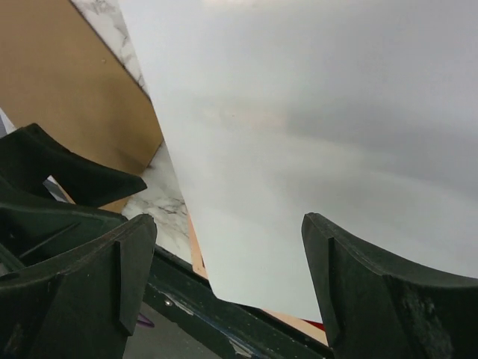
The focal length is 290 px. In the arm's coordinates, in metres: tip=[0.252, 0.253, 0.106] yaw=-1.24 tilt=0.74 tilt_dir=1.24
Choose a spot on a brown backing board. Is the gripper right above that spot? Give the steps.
Brown backing board: pixel (63, 82)
Where the gripper would land: (303, 164)
Gap right in the picture ≈ -0.313 m
Gap up in the picture ≈ 0.042 m
Picture right, in the arm's axes = (cos(yaw), sin(yaw)) = (cos(-1.24), sin(-1.24)) = (0.325, -0.946)
Picture up, in the arm's axes = (-sin(yaw), cos(yaw)) = (0.946, 0.325)
Move = gap right × picture right + gap up × picture up = -0.313 × (0.325, -0.946) + 0.042 × (0.946, 0.325) = (-0.062, 0.310) m
Goal = tip + move = (0.252, 0.253) + (-0.062, 0.310) = (0.190, 0.563) m
Length of the move = √((-0.062)² + 0.310²) = 0.316 m
Lined up (within 0.02 m)? 0.316 ≥ 0.02, so no
